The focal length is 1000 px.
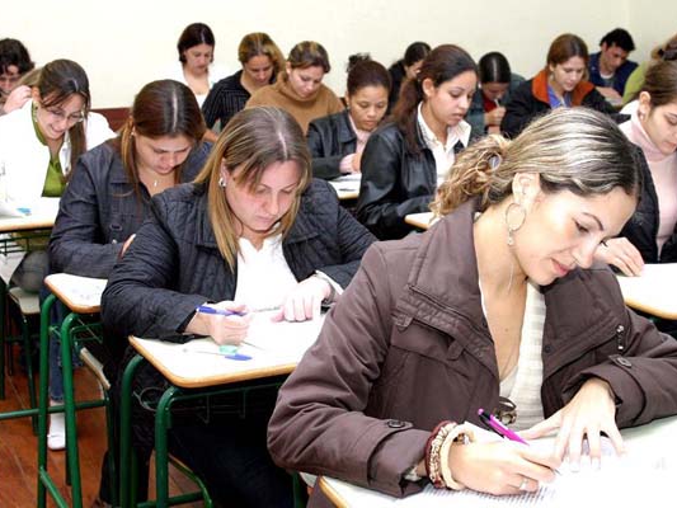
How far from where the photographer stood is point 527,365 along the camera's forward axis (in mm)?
1718

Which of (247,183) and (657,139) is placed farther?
(657,139)

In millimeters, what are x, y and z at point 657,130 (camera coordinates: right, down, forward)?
(1007, -391, 3153)

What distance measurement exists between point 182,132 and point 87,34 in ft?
12.6

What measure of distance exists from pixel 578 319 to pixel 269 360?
681 mm

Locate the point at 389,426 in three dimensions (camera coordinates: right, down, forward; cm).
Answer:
(7, 25, 147)

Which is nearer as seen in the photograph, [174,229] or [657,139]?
[174,229]

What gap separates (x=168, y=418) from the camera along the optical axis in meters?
2.07

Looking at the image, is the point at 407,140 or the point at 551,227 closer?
the point at 551,227

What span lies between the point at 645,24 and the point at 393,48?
2.31 meters

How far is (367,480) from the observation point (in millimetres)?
1422

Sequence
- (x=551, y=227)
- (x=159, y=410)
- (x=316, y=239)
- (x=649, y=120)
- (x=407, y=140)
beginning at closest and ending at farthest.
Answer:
(x=551, y=227)
(x=159, y=410)
(x=316, y=239)
(x=649, y=120)
(x=407, y=140)

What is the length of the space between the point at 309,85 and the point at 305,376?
13.5 ft

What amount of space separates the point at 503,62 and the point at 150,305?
16.6ft

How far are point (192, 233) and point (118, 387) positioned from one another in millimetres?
401

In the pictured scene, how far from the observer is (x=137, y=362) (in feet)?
7.24

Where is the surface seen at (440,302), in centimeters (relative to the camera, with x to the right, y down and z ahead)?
(16, 8, 159)

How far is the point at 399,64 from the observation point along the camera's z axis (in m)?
6.77

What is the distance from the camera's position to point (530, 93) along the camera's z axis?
637cm

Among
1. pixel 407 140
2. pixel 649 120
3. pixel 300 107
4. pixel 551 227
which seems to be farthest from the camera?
pixel 300 107

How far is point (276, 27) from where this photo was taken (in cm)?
708

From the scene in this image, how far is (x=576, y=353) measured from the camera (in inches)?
66.8

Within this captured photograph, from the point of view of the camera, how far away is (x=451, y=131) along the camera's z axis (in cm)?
397
